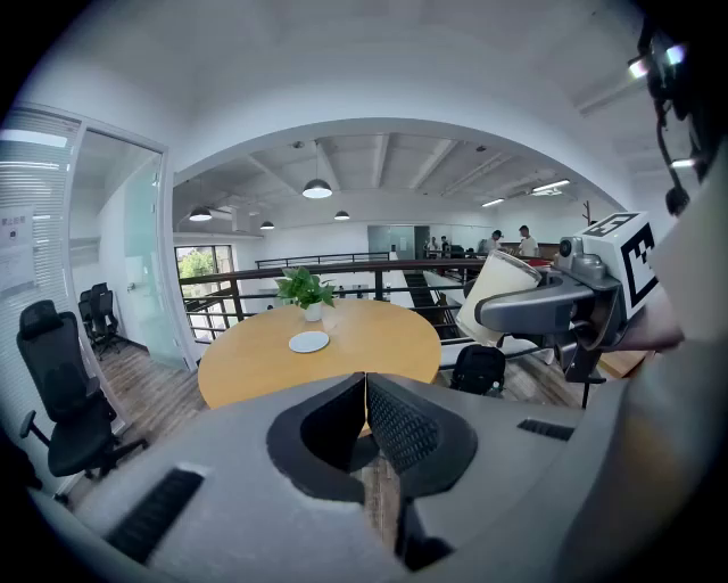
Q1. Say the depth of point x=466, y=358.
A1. Point x=466, y=358 sits about 972 mm away.

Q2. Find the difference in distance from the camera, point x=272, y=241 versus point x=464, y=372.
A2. I'd say 5355 mm.

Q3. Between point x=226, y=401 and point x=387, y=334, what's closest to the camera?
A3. Point x=226, y=401, by the look of it.

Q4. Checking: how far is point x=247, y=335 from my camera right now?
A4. Roughly 682 mm from the viewpoint.

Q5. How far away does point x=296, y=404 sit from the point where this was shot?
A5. Looks like 68 mm.

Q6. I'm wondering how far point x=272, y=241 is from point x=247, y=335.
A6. Best guess: 6822 mm.

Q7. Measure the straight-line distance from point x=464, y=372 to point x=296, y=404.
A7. Looks like 1206 mm.

